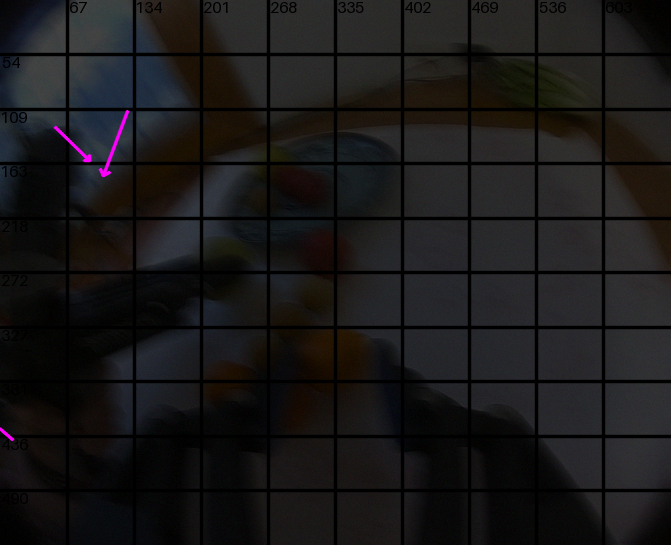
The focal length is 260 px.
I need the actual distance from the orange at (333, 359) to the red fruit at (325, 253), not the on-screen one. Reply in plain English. 0.070 meters
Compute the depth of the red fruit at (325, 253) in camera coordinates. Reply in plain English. Maybe 0.163 meters.
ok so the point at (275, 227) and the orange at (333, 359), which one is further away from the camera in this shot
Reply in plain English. Looks like the point at (275, 227).
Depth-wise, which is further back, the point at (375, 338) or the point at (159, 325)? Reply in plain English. That's the point at (375, 338).
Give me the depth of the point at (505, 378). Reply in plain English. Around 0.112 meters.
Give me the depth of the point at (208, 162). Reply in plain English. 0.451 meters.
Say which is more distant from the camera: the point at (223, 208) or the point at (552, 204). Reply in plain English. That's the point at (223, 208).
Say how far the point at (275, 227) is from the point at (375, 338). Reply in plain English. Close to 0.137 meters.
